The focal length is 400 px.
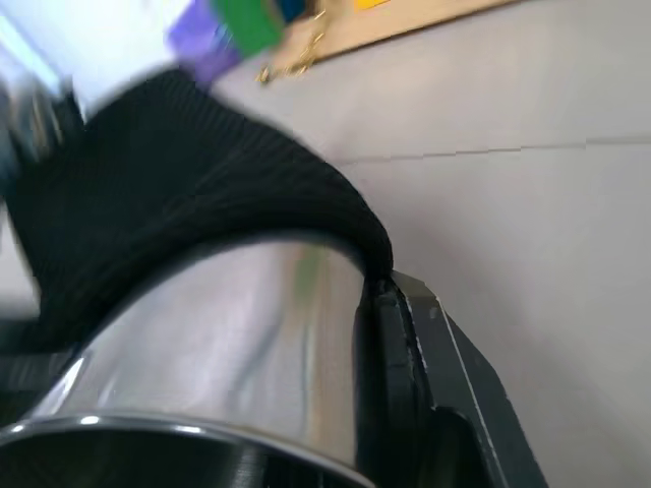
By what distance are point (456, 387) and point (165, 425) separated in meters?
0.043

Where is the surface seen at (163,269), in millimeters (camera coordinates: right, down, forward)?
(-27, 4, 69)

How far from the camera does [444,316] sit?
0.070 meters

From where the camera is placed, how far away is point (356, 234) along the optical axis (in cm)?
8.2

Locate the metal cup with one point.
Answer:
[213, 336]

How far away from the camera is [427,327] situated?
2.64 inches

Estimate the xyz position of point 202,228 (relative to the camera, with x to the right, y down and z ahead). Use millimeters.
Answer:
(-21, -3, 71)

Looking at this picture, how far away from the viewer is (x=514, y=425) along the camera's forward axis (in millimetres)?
57

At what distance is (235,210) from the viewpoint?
2.85 inches

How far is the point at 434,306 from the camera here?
0.235 ft

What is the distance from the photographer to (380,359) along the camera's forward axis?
0.066m

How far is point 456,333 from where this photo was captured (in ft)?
0.221
